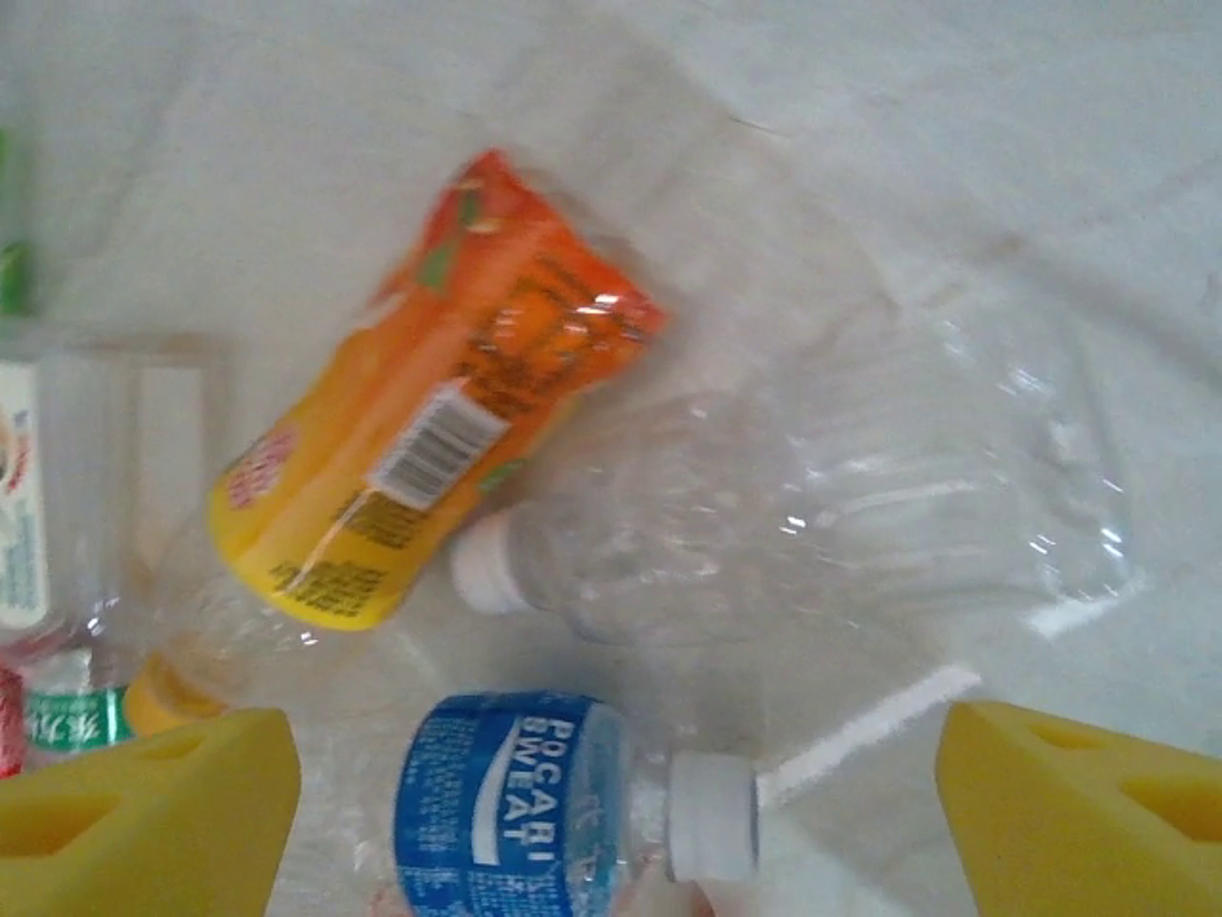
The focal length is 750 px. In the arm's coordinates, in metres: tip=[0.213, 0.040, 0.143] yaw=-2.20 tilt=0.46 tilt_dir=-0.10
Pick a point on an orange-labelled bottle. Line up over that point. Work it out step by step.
Orange-labelled bottle: at (421, 478)
Spot straight below the gripper: (721, 551)
Offset right in the image ≈ -0.068 m
Offset up in the image ≈ 0.026 m
Image right, in the arm's axes = (cos(yaw), sin(yaw)) = (cos(-2.20), sin(-2.20)) = (-0.589, -0.808)
Image up, in the arm's axes = (-sin(yaw), cos(yaw)) = (0.808, -0.589)
Move = offset right * image right + offset up * image up = -0.068 * (-0.589, -0.808) + 0.026 * (0.808, -0.589) = (0.061, 0.040) m
New position = tip + move = (0.213, 0.040) + (0.061, 0.040) = (0.274, 0.080) m
Length of the move = sqrt(0.061^2 + 0.040^2) = 0.073 m
Lined up to begin with (within 0.02 m)? 0.073 >= 0.02, so no
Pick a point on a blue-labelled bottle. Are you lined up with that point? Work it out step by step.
Blue-labelled bottle: at (506, 803)
Spot straight below the gripper: (721, 551)
Offset right in the image ≈ -0.046 m
Offset up in the image ≈ -0.054 m
Image right, in the arm's axes = (cos(yaw), sin(yaw)) = (cos(-2.20), sin(-2.20)) = (-0.589, -0.808)
Image up, in the arm's axes = (-sin(yaw), cos(yaw)) = (0.808, -0.589)
Move = offset right * image right + offset up * image up = -0.046 * (-0.589, -0.808) + (-0.054) * (0.808, -0.589) = (-0.017, 0.069) m
New position = tip + move = (0.213, 0.040) + (-0.017, 0.069) = (0.196, 0.109) m
Length of the move = sqrt((-0.017)^2 + 0.069^2) = 0.071 m
Lined up (within 0.02 m)? 0.071 >= 0.02, so no
